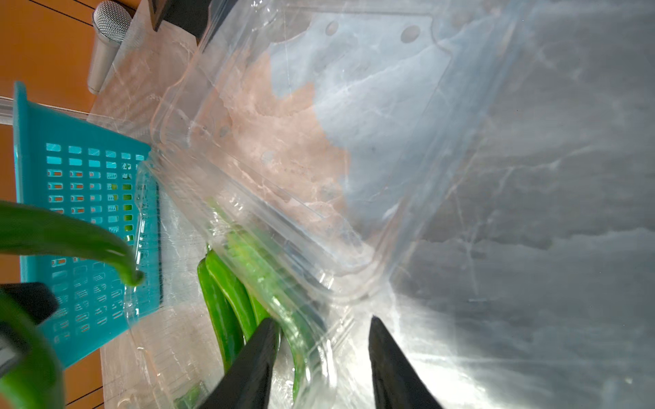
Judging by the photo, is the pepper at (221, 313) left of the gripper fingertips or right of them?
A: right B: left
B: left
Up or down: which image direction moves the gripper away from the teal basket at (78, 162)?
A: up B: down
B: down
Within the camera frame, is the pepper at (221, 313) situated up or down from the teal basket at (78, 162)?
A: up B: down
B: down
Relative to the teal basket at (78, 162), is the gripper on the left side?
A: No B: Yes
A: No
